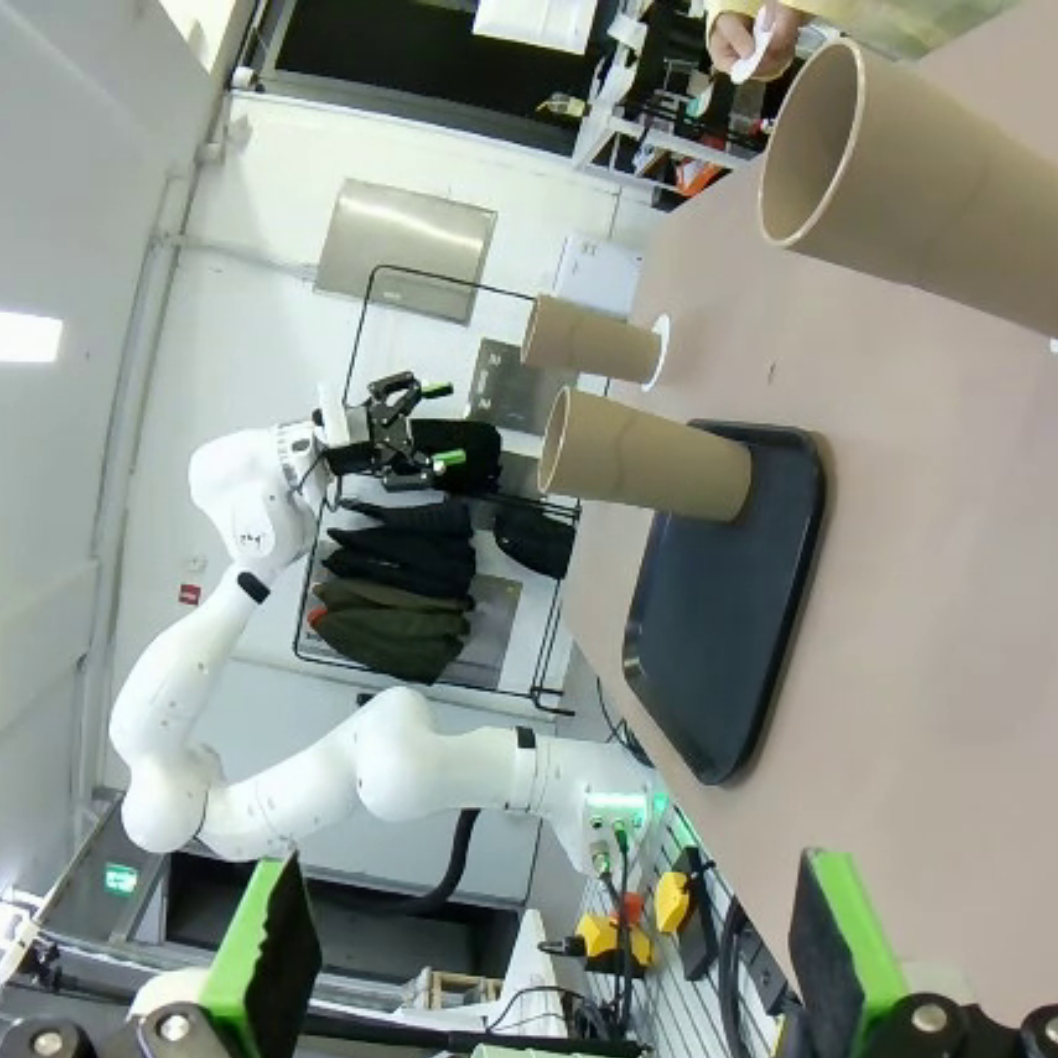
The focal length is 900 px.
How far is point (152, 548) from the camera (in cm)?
426.3
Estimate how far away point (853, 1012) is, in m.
0.097
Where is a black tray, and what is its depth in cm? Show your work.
Pixel: (737, 620)
Opposite edges: (674, 750), (767, 426)
Size in the image = sqrt((767 - 674)^2 + (750 - 426)^2) = 337 px
True size: about 26.7 cm
Depth = focal length * true size / size in the image = 900 * 26.7 / 337 = 71.3 cm
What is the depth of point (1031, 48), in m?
0.369
